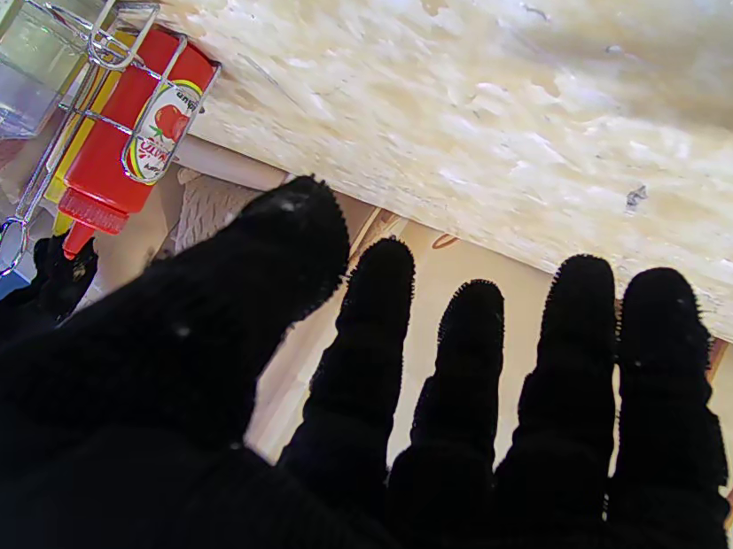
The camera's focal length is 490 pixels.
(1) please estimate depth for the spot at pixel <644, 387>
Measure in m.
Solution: 0.108
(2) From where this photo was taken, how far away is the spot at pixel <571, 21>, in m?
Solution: 0.131
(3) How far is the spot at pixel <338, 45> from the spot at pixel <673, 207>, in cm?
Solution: 16.5
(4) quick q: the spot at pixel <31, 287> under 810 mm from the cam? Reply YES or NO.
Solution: YES.
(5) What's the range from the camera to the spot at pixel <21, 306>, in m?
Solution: 0.369
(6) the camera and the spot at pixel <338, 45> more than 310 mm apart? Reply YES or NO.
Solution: NO.
